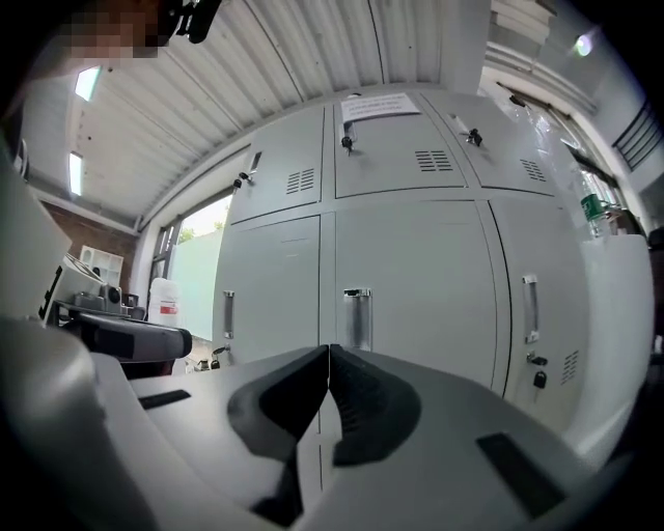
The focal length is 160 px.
Input: Find the distance between the point at (305, 361) and the camera. Answer in a sentence.
Output: From the lens, the point at (305, 361) is about 79 mm away.
Input: Point to any door handle.
Output: (355, 317)
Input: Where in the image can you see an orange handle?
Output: No orange handle in view, so I can't say.
